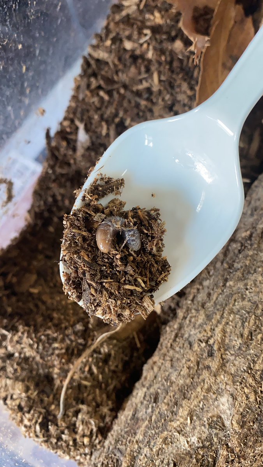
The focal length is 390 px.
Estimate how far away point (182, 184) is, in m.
0.115
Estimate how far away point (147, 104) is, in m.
0.144
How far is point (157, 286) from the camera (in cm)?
10.8
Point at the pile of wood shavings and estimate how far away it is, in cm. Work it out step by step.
Pixel: (116, 267)
Edges: (99, 177), (125, 322)
Apparent span = √((125 − 99)² + (322 − 177)²) = 147 px
True span ≈ 3.9 cm
Distance = focal length × true span / apparent span = 390 × 3.9 / 147 = 10.3 cm
